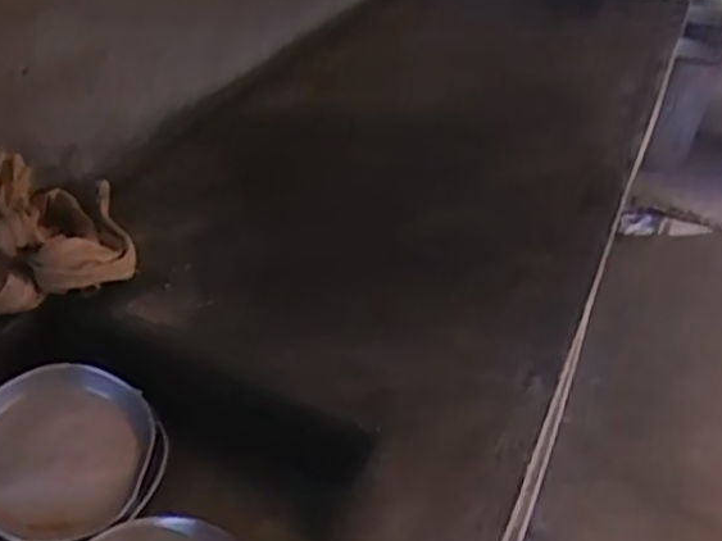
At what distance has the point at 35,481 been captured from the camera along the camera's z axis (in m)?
0.834

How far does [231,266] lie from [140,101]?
0.291 m

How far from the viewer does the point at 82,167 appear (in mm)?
1165

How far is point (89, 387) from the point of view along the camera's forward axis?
0.903m

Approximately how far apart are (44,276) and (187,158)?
43.8 centimetres

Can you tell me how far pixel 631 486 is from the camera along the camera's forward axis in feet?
5.954

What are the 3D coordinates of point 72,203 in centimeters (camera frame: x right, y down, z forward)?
(-36.0, -8.4, 101.3)

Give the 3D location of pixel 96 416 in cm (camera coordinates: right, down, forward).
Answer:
(-28.9, 16.0, 89.2)

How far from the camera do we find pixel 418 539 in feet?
2.413

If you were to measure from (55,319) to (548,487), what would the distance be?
47.82 inches

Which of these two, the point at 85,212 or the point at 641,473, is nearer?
the point at 85,212

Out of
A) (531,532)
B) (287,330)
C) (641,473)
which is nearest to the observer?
(287,330)

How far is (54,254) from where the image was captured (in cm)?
91.7

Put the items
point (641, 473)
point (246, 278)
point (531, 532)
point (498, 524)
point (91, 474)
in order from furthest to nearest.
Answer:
1. point (641, 473)
2. point (531, 532)
3. point (246, 278)
4. point (91, 474)
5. point (498, 524)

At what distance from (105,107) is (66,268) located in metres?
0.388

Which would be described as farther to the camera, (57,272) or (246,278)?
(246,278)

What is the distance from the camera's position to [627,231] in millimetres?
2727

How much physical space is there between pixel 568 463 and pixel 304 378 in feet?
3.735

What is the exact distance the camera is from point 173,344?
0.916 metres

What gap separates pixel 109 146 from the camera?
121.5 centimetres

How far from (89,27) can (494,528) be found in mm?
842

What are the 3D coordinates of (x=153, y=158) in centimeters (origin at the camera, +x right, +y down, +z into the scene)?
(-32.3, -17.5, 127.3)

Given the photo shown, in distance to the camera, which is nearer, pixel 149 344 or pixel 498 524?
pixel 498 524
